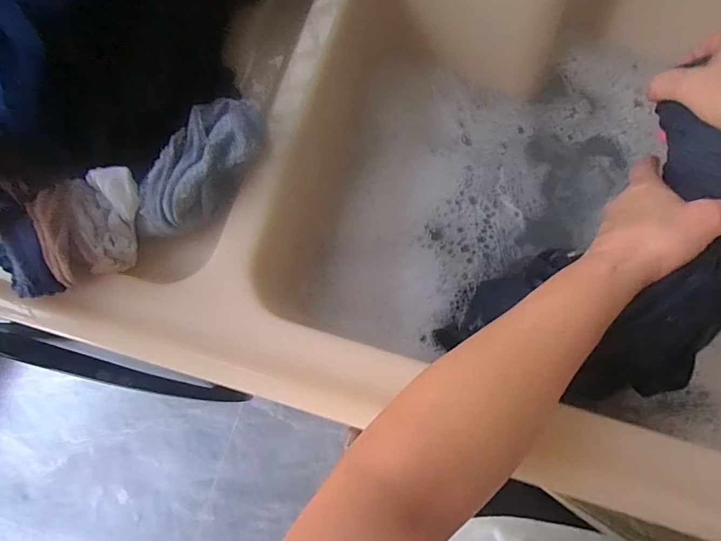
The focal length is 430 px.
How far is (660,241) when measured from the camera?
266 millimetres

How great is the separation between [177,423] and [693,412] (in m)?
1.12

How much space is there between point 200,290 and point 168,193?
2.88 inches

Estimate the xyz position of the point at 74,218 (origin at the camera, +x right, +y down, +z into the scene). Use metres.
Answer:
(-0.198, -0.036, 0.296)

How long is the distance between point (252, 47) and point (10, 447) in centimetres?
130.2

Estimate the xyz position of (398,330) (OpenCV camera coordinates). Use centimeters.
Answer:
(3.7, 5.9, 42.3)

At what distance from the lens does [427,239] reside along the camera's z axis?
0.45 m

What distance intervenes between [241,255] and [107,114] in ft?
0.49

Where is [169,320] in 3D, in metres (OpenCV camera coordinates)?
(-0.140, 0.037, 0.312)

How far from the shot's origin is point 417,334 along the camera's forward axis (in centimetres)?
42.3

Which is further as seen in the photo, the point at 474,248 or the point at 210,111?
the point at 474,248

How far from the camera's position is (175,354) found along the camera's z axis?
0.30m

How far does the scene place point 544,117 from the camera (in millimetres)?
487

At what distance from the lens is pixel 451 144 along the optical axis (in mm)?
474

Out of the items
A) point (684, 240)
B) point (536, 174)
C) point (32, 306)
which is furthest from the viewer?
point (536, 174)

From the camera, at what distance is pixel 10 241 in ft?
0.95

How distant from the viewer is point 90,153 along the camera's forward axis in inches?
12.29

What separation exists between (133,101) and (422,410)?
0.32 metres

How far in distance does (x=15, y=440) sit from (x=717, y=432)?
1473 millimetres

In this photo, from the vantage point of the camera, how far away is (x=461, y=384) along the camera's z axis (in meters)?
0.24

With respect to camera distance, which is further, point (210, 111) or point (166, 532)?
point (166, 532)

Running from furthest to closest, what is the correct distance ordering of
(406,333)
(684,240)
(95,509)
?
1. (95,509)
2. (406,333)
3. (684,240)
